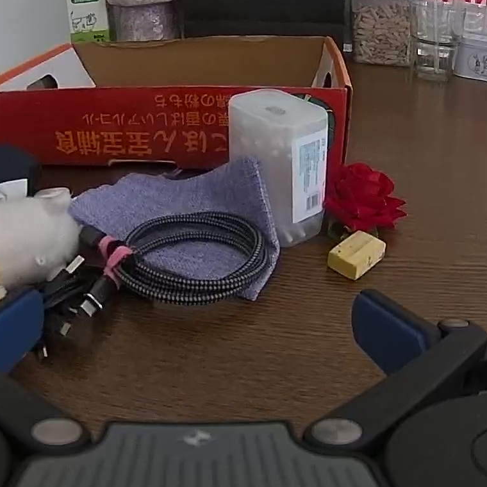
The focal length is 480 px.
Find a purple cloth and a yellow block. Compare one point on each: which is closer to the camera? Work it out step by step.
Purple cloth: pixel (186, 204), depth: about 34.5 cm
Yellow block: pixel (355, 255), depth: about 26.7 cm
Depths: 26.7 < 34.5
Answer: yellow block
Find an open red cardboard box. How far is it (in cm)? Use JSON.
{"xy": [160, 127], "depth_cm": 37.5}
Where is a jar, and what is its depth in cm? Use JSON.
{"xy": [381, 24], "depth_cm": 66.6}
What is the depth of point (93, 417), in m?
0.192
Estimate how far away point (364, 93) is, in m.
0.568
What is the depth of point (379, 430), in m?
0.056
